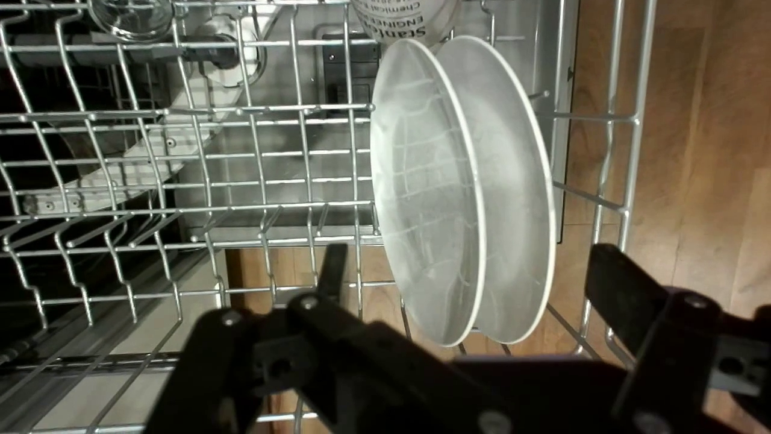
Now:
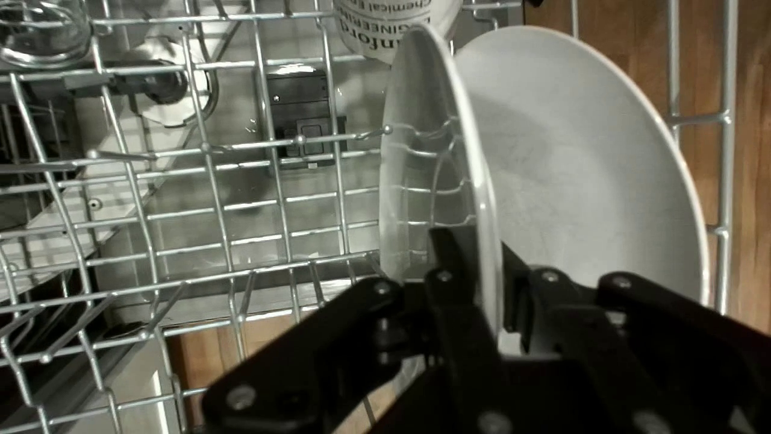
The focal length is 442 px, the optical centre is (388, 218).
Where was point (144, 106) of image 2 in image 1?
[209, 70]
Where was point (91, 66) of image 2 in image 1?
[171, 40]
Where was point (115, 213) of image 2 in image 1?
[185, 150]
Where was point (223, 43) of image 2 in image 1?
[271, 20]
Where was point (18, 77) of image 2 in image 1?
[122, 47]
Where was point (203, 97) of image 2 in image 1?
[253, 66]
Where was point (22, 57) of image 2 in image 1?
[125, 33]
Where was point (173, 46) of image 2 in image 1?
[233, 23]
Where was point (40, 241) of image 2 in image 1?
[132, 166]
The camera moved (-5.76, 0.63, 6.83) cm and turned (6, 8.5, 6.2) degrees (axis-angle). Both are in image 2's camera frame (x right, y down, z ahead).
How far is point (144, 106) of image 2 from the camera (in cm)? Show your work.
Same point in image 1: (209, 70)
Lens distortion: small
Without the rotation = (209, 70) rotated by (-6, -8.5, -6.2) degrees = (120, 135)
Shift in y = 135 − 106 = 29 px
Pixels from centre = 135 − 218 = -83 px
Depth = (focal length × move down − pixels from centre × move ahead) / shift = (442 × 0.63 − (-83) × 6.83) / 29 = (278.46 − (-566.89)) / 29 = 845.35 / 29 = 29.2 cm
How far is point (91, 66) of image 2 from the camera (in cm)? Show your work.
Same point in image 1: (171, 40)
Lens distortion: small
Without the rotation = (171, 40) rotated by (-6, -8.5, -6.2) degrees = (75, 107)
Shift in y = 107 − 66 = 41 px
Pixels from centre = 107 − 218 = -111 px
Depth = (focal length × move down − pixels from centre × move ahead) / shift = (442 × 0.63 − (-111) × 6.83) / 41 = (278.46 − (-758.13)) / 41 = 1036.59 / 41 = 25.3 cm
